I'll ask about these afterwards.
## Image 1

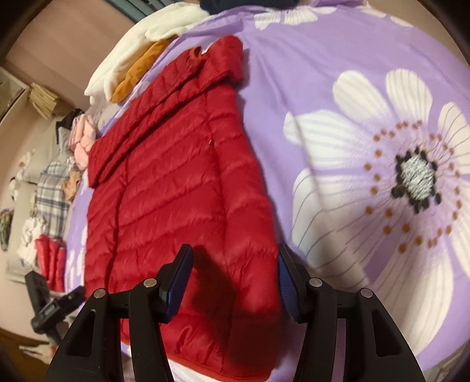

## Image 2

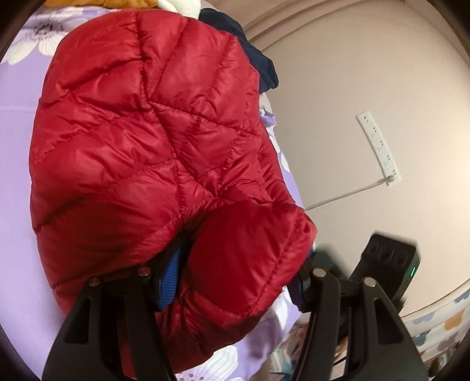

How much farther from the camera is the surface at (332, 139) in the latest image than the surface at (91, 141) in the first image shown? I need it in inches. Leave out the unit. 10.9
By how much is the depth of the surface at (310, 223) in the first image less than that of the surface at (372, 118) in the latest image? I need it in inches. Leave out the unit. 22.9
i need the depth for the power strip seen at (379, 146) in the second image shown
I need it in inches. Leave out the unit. 26.2
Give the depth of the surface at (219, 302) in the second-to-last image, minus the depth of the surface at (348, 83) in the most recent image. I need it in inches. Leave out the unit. -24.8
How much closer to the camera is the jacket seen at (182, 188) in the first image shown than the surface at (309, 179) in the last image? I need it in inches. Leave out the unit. 30.3
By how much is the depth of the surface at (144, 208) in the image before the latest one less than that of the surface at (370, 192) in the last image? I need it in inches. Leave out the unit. 21.0
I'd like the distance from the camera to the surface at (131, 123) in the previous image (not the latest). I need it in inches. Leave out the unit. 9.7
